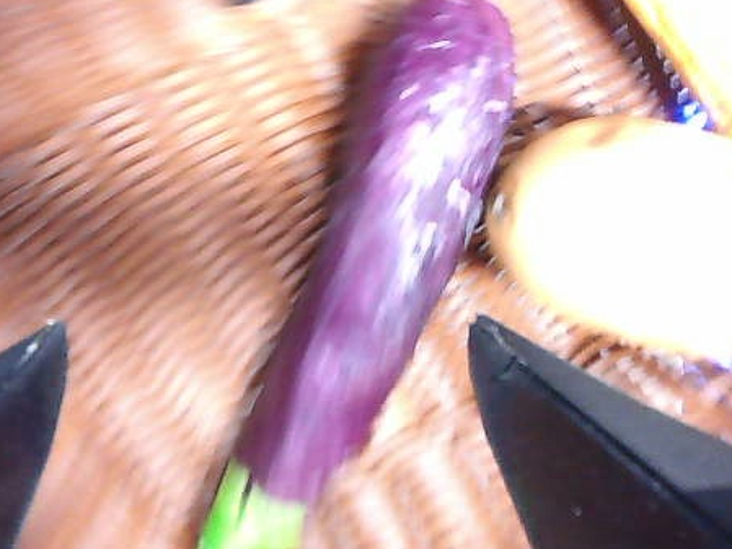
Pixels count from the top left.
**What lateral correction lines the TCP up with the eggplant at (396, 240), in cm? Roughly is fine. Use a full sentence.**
Relative to the jaws, the side-to-side position of the eggplant at (396, 240) is 3 cm right.

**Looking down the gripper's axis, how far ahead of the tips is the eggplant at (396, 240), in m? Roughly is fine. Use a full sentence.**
Only counting the approach direction, the eggplant at (396, 240) is forward of the fingertip plane by 0.05 m.

